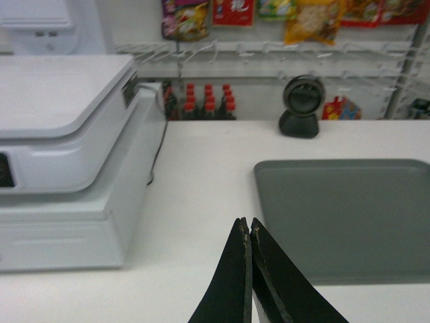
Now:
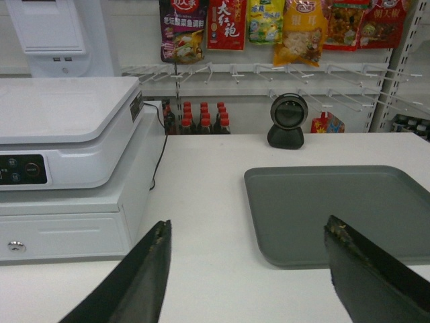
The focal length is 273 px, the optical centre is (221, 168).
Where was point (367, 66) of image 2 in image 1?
[388, 45]
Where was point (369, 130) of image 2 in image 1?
[386, 115]
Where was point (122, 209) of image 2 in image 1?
[111, 215]
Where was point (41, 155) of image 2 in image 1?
[8, 153]
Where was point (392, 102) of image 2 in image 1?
[412, 85]
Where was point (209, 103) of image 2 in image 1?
[214, 86]
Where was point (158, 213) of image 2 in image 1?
[156, 213]
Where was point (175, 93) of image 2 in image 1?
[177, 74]
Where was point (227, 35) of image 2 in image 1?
[234, 9]
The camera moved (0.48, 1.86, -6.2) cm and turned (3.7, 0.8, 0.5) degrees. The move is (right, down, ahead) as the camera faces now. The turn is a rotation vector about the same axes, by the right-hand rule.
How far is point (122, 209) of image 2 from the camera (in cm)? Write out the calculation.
Match in image 1: (111, 215)
Lens distortion: small
Corrected for the turn = (111, 215) rotated by (-3.7, -0.8, -0.5) degrees = (106, 235)
Parallax in y = 235 − 209 = 26 px
Pixels from centre = 235 − 168 = 67 px
Depth = (focal length × move down − pixels from centre × move ahead) / parallax = (273 × 1.86 − 67 × (-6.2)) / 26 = (507.78 − (-415.4)) / 26 = 923.18 / 26 = 35.5 cm
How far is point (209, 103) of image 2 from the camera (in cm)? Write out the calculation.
Match in image 1: (214, 86)
Lens distortion: small
Corrected for the turn = (214, 86) rotated by (-3.7, -0.8, -0.5) degrees = (210, 105)
Parallax in y = 105 − 103 = 2 px, too small to triangulate
Depth ≈ 116.2 cm
